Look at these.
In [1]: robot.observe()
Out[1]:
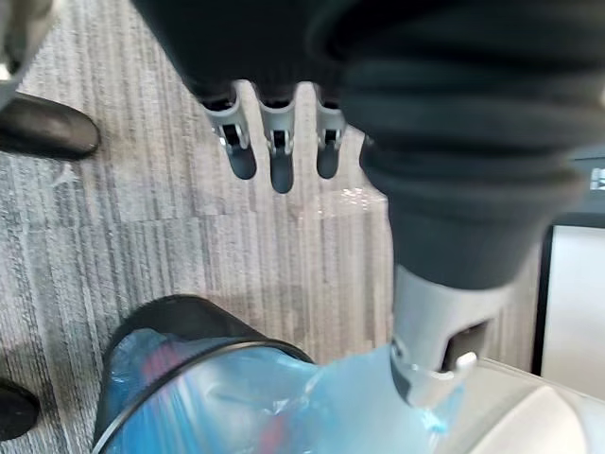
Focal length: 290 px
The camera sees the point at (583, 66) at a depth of 4.0 cm.
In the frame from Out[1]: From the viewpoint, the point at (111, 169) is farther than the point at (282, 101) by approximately 27.1 cm.
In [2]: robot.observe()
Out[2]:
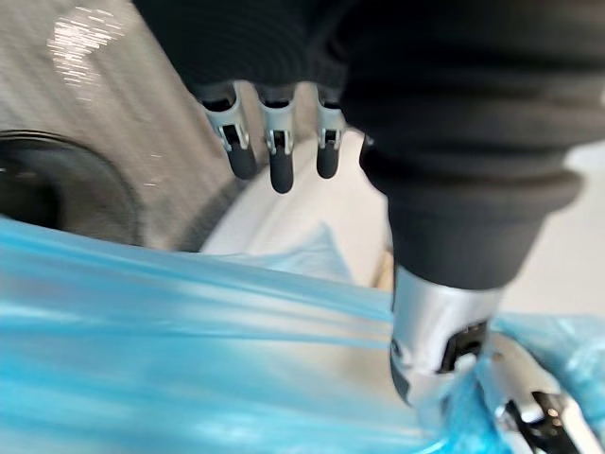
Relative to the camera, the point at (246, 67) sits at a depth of 6.6 cm.
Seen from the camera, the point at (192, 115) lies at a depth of 67.3 cm.
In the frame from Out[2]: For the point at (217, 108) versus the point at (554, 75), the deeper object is the point at (217, 108).
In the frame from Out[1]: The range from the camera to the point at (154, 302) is 41.0 cm.
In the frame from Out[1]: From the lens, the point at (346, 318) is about 60.1 cm away.
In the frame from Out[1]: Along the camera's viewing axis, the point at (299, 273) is 52.6 cm out.
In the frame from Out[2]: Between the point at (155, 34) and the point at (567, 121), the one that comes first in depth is the point at (567, 121).
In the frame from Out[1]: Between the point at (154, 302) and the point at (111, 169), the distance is 19.1 cm.
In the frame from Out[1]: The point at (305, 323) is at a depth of 54.1 cm.
